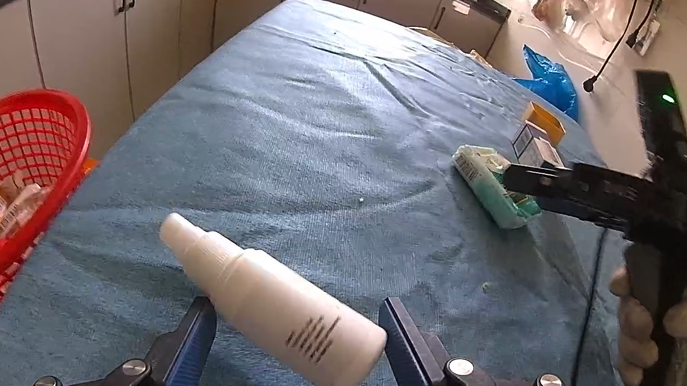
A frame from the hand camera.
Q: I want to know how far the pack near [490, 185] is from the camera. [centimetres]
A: About 21.1 centimetres.
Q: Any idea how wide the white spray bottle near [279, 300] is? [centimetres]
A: About 2.8 centimetres.
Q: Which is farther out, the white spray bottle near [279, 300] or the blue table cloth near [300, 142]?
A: The blue table cloth.
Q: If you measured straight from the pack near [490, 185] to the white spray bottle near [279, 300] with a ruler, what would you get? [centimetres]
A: About 19.3 centimetres.
